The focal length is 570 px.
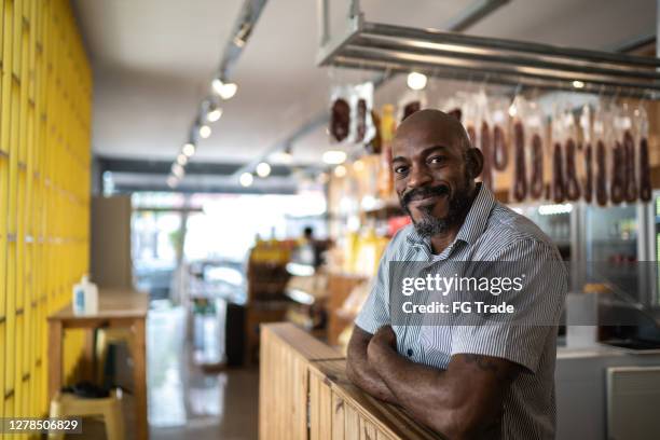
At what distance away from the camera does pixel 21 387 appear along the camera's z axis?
3031 millimetres

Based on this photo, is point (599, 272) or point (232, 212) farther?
point (232, 212)

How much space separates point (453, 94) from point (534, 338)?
20.5 feet

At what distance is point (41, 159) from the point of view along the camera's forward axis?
364cm

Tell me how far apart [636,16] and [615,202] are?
2110 millimetres

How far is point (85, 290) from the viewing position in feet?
12.7

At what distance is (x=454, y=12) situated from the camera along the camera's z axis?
4887 millimetres

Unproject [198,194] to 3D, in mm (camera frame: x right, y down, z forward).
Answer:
(-3818, -739, 16625)

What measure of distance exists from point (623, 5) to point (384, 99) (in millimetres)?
3704

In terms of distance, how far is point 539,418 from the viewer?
1.49 m

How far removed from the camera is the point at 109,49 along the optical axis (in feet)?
19.2

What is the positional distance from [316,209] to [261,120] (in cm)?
844

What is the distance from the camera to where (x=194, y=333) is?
8.71 meters

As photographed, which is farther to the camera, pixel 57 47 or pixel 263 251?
pixel 263 251

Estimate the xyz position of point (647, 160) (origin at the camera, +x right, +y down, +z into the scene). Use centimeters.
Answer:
(205, -39, 367)

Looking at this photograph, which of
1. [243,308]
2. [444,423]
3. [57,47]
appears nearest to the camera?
[444,423]

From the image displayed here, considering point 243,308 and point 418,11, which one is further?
point 243,308

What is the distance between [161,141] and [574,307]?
981 cm

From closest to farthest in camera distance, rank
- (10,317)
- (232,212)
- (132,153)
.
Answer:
(10,317)
(132,153)
(232,212)

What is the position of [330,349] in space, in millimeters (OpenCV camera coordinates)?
(2, 537, 2359)

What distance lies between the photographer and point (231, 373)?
7.22m

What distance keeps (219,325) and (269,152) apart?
3.40 meters

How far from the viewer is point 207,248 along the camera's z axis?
1734 centimetres
